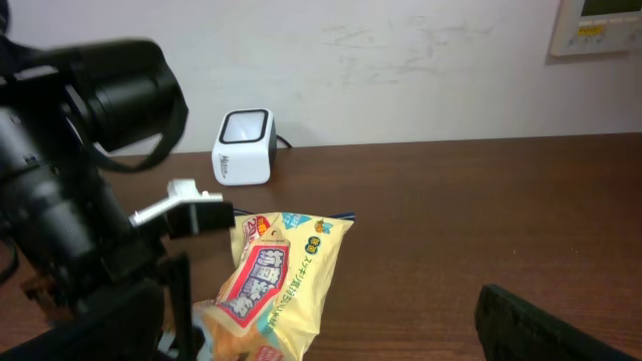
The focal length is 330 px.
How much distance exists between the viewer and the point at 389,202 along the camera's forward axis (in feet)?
1.456

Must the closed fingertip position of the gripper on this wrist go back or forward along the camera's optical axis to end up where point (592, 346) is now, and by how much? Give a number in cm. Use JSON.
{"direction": "back", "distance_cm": 3.5}

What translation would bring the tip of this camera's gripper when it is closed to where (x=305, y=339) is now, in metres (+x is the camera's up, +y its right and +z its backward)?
(-0.094, -0.010, -0.166)

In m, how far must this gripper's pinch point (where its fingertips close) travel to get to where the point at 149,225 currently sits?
0.145

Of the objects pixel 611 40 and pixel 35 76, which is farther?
pixel 611 40

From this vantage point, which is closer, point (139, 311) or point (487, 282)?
point (139, 311)

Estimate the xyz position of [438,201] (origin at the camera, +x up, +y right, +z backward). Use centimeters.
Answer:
(-2.9, 16.2, -43.6)

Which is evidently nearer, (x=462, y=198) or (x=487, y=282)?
(x=487, y=282)

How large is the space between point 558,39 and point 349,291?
19.72 inches

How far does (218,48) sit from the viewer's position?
0.552 meters

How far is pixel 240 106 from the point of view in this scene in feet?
1.972

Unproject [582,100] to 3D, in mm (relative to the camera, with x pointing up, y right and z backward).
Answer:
(133, 447, -545)

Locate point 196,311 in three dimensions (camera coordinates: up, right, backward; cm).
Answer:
(-10.5, -9.7, -25.8)

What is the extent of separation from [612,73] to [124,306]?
2.336 ft

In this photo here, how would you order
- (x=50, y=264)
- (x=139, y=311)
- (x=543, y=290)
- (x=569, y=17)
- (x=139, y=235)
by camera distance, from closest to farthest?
(x=139, y=311) → (x=50, y=264) → (x=139, y=235) → (x=543, y=290) → (x=569, y=17)

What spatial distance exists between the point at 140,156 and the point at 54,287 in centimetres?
56.0

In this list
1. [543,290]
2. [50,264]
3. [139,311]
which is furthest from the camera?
[543,290]

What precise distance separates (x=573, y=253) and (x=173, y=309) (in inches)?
14.85

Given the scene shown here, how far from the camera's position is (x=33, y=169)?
155mm

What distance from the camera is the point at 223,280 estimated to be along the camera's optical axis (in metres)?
0.343

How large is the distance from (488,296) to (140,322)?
0.092 m

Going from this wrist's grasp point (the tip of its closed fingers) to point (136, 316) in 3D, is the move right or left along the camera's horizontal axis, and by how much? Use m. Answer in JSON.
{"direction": "left", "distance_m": 0.046}

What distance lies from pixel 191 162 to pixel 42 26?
33.7 cm

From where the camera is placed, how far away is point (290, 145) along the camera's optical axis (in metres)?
0.634

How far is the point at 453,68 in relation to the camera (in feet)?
1.760

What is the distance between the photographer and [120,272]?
171 millimetres

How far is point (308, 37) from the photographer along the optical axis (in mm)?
530
